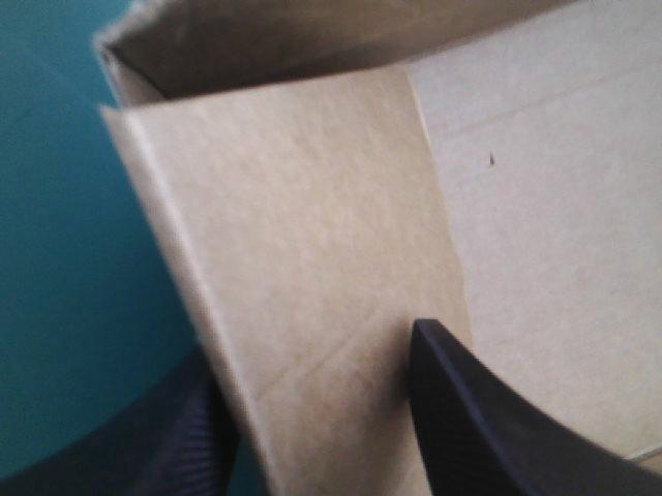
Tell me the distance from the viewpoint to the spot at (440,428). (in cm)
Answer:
9.4 cm
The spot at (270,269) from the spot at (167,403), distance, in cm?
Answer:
2.7 cm
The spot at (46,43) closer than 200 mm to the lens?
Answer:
Yes
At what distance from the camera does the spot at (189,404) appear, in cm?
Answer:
8.0 cm
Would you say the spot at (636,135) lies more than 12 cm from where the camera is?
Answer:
Yes
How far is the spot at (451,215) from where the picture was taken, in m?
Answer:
0.184 m
